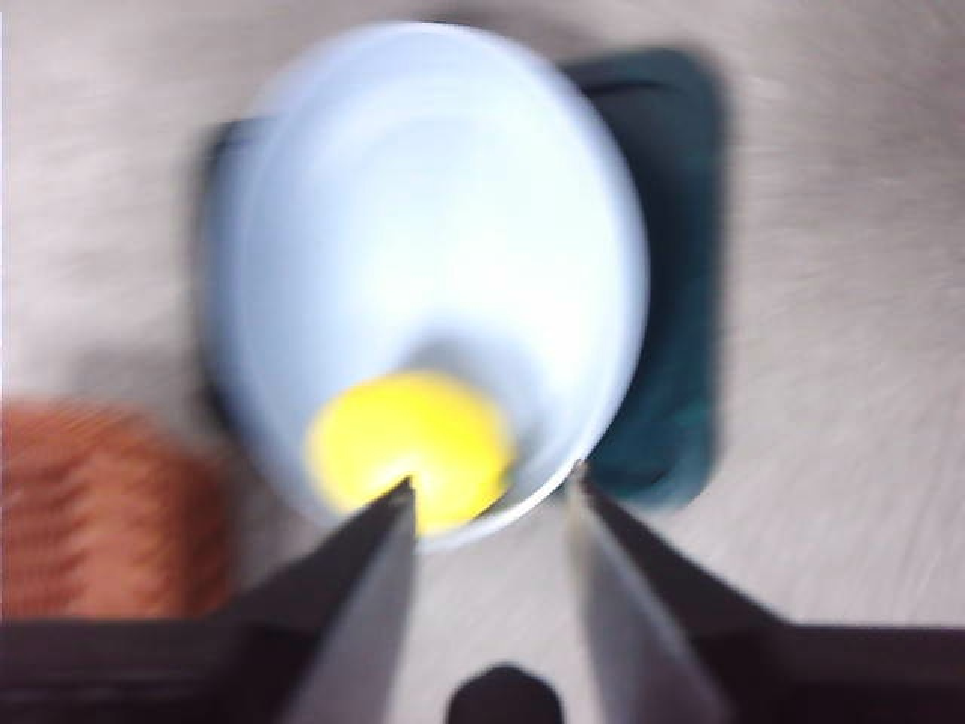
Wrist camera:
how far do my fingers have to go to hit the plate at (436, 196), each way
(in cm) Left 2.4 cm; up 3.5 cm; forward 17.4 cm
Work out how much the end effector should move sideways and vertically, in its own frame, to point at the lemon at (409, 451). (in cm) Left 3.0 cm; down 4.1 cm
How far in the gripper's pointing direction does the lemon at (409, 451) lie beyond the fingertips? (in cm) 10.0 cm
